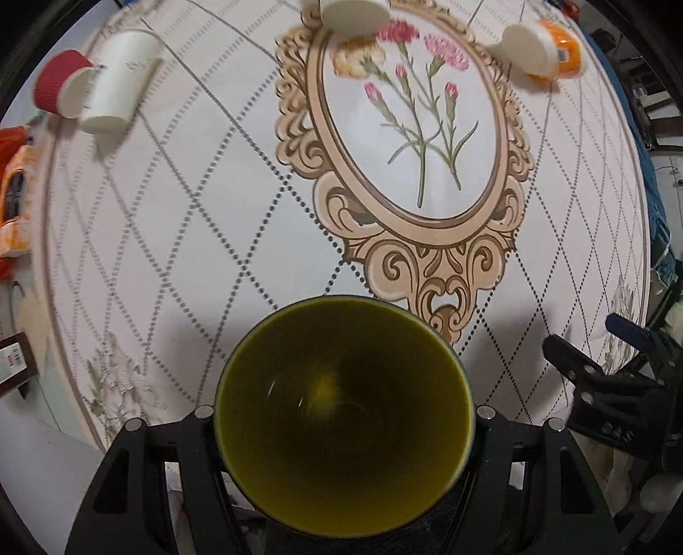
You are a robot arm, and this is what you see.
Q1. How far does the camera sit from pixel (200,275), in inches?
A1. 6.6 in

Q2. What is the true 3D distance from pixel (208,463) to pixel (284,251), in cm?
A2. 13.6 cm

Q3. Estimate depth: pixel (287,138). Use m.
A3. 0.155 m

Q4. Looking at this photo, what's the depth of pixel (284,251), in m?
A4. 0.168 m

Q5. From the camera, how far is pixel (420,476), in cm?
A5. 6.8 cm

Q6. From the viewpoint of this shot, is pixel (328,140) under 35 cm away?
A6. yes

